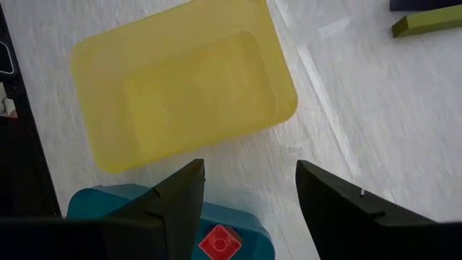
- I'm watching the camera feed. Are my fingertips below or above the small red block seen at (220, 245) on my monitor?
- above
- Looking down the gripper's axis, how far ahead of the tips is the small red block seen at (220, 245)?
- 8.1 centimetres
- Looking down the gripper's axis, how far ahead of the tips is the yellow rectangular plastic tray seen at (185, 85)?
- 17.9 centimetres
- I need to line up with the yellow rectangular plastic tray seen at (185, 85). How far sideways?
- 6.4 centimetres left
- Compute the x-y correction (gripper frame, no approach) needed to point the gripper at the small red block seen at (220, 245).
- 2.1 centimetres left and 13.1 centimetres down
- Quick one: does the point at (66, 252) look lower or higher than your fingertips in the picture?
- lower
